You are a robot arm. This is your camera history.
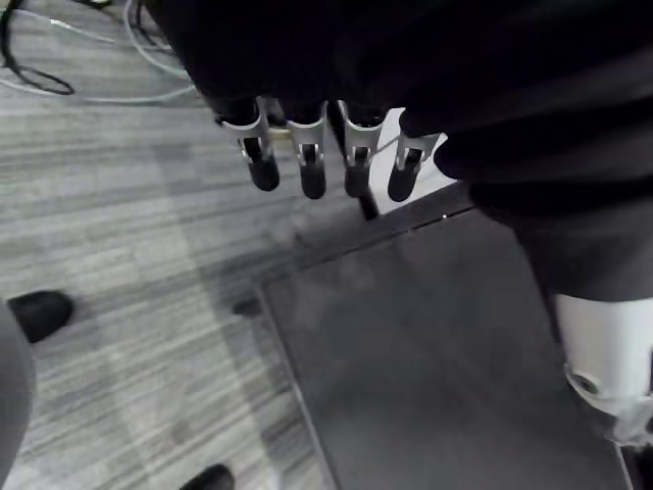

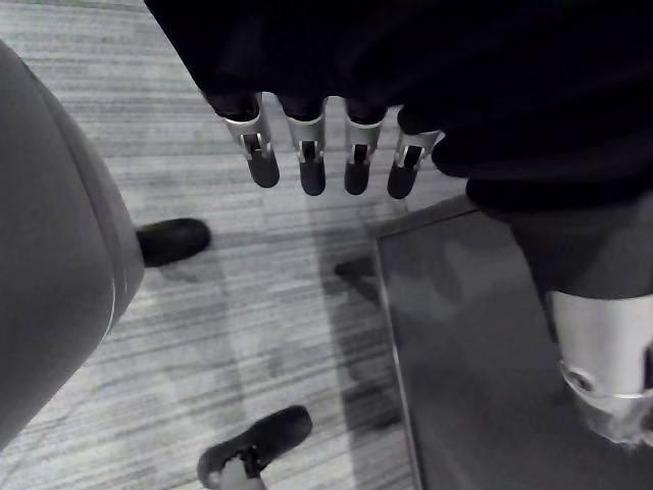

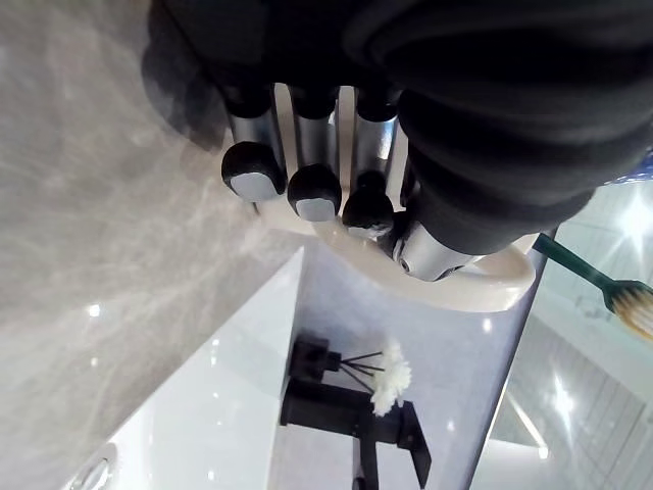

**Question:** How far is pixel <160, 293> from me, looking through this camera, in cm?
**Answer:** 12.5 centimeters

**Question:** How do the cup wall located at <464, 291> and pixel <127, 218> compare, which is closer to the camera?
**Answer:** pixel <127, 218>

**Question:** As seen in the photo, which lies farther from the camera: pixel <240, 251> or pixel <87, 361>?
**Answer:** pixel <240, 251>

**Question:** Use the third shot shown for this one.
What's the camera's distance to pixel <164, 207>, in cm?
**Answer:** 11.6 centimeters

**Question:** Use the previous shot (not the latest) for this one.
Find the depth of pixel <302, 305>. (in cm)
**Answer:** 63.6 centimeters

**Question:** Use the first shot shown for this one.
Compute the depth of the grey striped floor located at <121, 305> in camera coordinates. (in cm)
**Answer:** 55.0 centimeters

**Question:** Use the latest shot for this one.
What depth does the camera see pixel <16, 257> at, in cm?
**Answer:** 7.0 centimeters

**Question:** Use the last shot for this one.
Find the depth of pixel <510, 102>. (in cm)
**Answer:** 4.9 centimeters

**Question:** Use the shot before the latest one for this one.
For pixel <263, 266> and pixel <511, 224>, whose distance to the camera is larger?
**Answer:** pixel <263, 266>

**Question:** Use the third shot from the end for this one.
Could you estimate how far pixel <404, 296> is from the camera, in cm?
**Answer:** 23.1 centimeters

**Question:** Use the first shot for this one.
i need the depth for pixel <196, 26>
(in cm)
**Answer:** 6.4 centimeters

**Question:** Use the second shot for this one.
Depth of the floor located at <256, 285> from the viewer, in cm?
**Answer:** 61.1 centimeters

